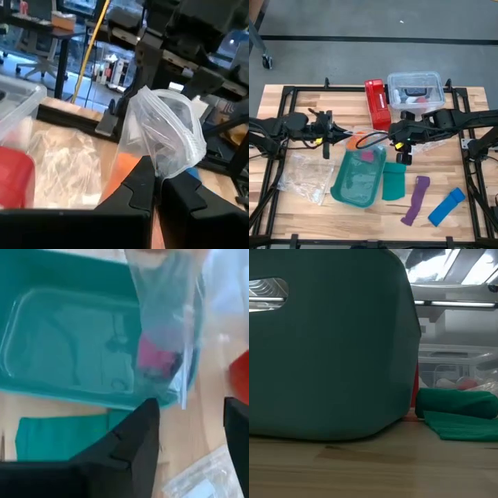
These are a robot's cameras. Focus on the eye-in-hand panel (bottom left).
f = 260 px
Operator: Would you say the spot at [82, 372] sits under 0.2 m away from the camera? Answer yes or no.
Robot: No.
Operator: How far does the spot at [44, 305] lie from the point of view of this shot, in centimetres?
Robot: 39.5 cm.
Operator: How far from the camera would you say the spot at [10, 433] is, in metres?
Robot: About 0.366 m from the camera.
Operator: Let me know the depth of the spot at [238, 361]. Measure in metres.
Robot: Approximately 0.306 m.
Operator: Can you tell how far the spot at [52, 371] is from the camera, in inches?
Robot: 14.7 in from the camera.
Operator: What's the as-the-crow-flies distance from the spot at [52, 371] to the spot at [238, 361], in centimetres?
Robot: Looks like 25.2 cm.
